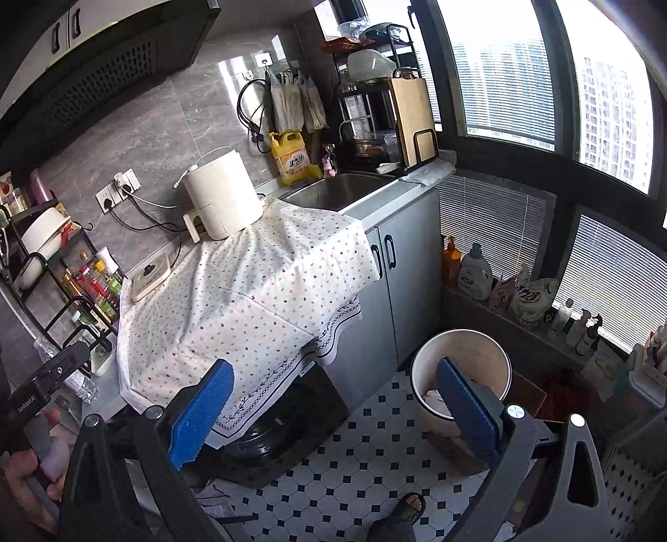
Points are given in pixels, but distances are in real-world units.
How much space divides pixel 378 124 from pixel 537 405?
4.176 ft

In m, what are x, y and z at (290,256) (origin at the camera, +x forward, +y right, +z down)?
(0.581, -0.098, -0.068)

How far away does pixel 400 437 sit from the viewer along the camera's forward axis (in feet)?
3.301

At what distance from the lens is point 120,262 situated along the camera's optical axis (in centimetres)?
74.2

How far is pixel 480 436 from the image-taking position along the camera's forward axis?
64mm

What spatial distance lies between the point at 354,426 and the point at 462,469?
56.2 centimetres

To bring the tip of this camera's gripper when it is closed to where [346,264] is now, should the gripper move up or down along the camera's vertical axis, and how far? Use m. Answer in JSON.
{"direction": "up", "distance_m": 0.089}

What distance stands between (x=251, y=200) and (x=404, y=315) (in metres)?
0.719

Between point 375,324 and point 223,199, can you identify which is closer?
point 223,199

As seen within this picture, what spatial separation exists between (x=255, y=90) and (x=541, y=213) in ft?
3.880

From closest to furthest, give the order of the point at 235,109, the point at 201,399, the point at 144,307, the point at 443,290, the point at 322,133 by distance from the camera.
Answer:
the point at 201,399 → the point at 144,307 → the point at 235,109 → the point at 322,133 → the point at 443,290

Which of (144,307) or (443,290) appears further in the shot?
(443,290)

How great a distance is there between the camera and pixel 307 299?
597mm

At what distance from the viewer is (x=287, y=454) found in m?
0.900

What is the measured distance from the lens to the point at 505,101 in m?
0.517

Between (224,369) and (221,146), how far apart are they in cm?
101.2

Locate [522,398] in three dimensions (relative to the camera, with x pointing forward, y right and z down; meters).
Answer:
(0.652, 0.664, 0.394)

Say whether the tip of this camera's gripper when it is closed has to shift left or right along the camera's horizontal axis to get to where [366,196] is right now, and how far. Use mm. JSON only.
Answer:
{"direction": "right", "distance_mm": 98}

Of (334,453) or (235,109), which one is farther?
(334,453)

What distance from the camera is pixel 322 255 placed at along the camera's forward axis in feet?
1.935

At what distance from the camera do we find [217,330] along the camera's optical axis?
49.5 centimetres

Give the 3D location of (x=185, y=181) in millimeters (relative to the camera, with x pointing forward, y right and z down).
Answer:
(648, -455, -320)

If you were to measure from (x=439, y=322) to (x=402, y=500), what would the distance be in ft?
3.009

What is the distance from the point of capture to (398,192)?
709 mm

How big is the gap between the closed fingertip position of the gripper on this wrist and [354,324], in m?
0.703

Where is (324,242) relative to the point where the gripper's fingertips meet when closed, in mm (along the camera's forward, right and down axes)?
(463, -21, -138)

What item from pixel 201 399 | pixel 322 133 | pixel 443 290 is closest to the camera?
pixel 201 399
